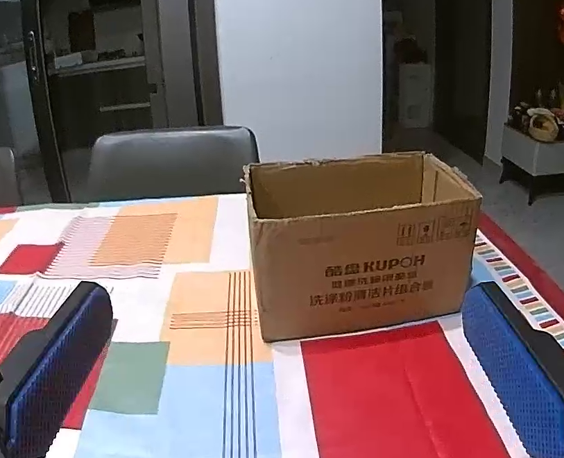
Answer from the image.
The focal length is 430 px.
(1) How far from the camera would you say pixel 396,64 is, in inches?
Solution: 135.2 inches
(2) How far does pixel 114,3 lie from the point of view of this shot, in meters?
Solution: 3.186 meters
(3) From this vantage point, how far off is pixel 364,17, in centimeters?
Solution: 135.4 centimeters
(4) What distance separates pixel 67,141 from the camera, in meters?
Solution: 3.344 meters
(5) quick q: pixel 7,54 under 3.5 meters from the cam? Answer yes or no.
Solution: yes
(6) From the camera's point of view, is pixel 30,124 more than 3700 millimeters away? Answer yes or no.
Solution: no
